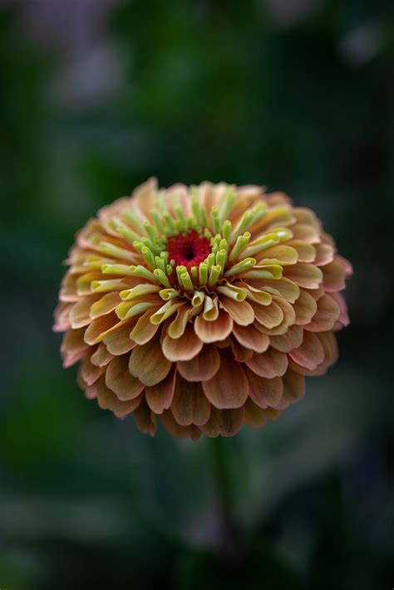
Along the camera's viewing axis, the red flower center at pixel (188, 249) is 21.8 cm out.
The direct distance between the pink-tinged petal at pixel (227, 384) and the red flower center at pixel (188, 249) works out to 3.9 cm.
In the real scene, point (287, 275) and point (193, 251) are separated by 2.5 cm, point to point.
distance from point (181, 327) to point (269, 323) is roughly 2.0 cm
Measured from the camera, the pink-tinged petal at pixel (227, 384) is 19.7 cm away.
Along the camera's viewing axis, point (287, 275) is 21.0 cm out.
